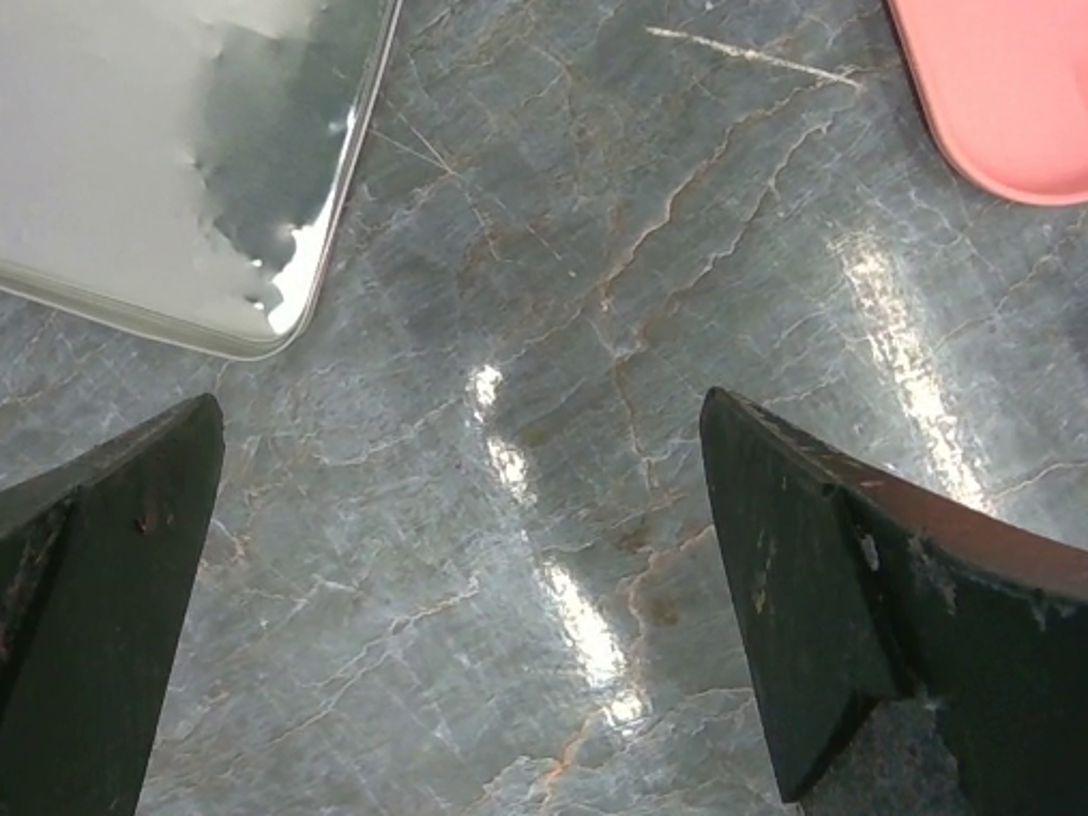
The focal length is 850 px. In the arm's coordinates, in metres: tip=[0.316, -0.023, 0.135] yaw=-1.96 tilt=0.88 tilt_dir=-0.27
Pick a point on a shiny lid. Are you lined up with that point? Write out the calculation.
Shiny lid: pixel (114, 48)
Spot straight below the gripper: (520, 364)
Gap right in the picture ~ -0.136 m
Gap up in the picture ~ 0.106 m
Picture right, in the arm's axes = (cos(yaw), sin(yaw)) = (cos(-1.96), sin(-1.96)) = (-0.379, -0.925)
Picture up, in the arm's axes = (-sin(yaw), cos(yaw)) = (0.925, -0.379)
Move = gap right * picture right + gap up * picture up = -0.136 * (-0.379, -0.925) + 0.106 * (0.925, -0.379) = (0.150, 0.086) m
Target = tip + move = (0.316, -0.023) + (0.150, 0.086) = (0.466, 0.063) m
Length of the move = sqrt(0.150**2 + 0.086**2) = 0.173 m
Lined up (within 0.02 m)? 0.173 >= 0.02, so no
